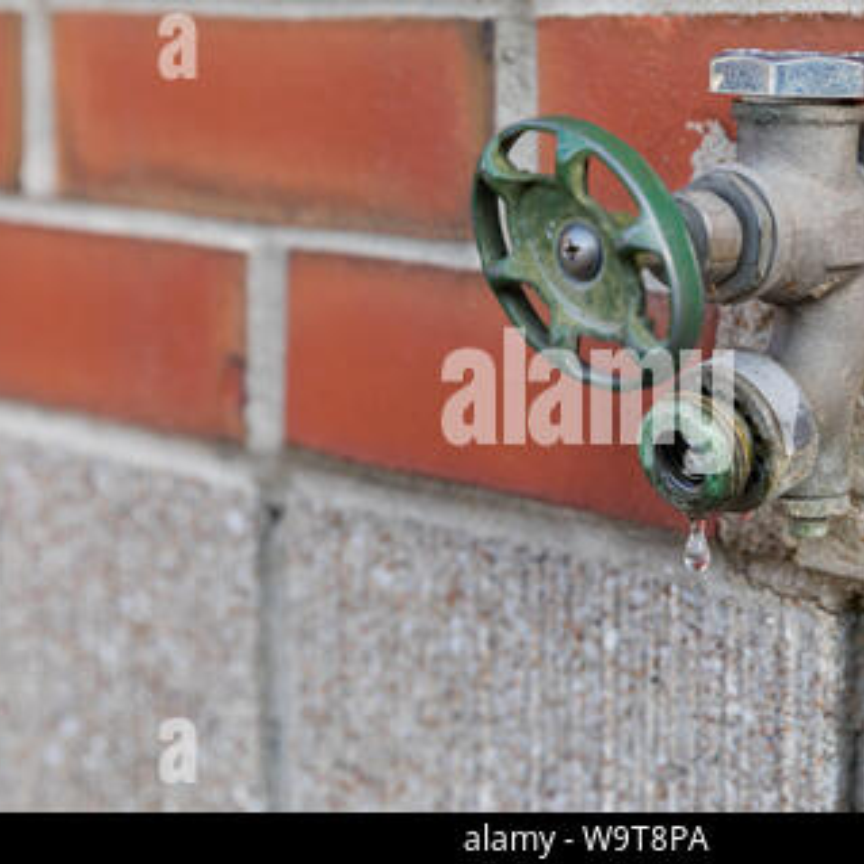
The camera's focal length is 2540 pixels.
how long the green valve handle at [586, 253] in real life
Answer in inches. 2.7 inches
